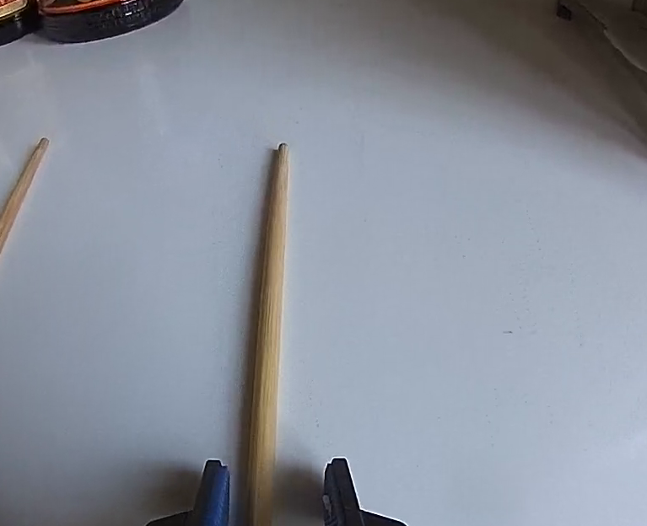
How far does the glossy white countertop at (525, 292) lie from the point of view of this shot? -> 7 inches.
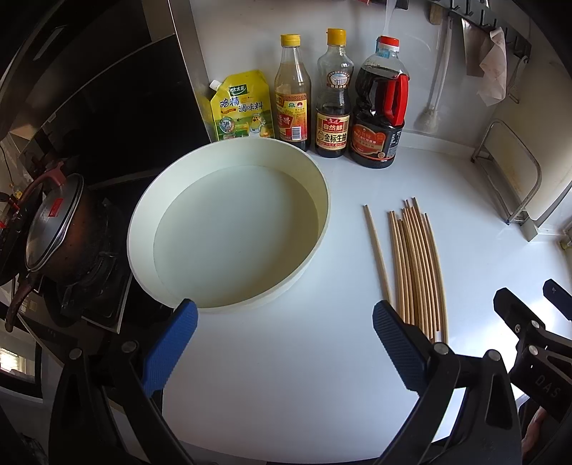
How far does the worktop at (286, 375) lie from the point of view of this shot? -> 9 inches.
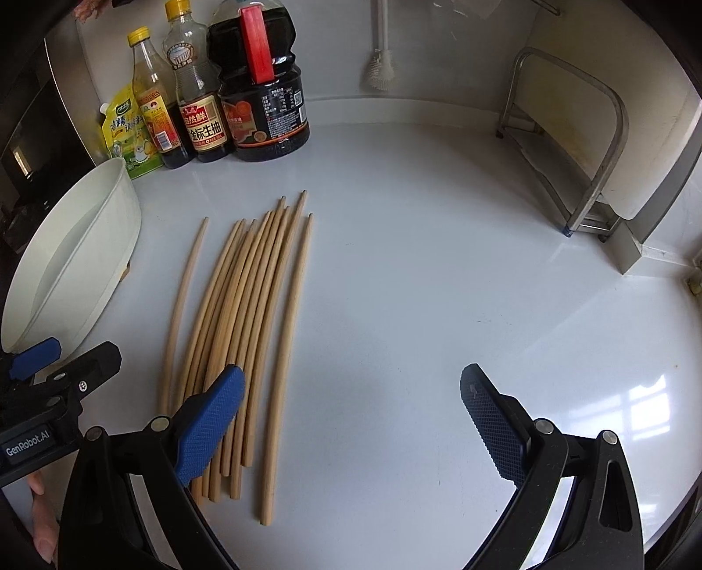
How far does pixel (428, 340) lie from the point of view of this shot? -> 7 inches.
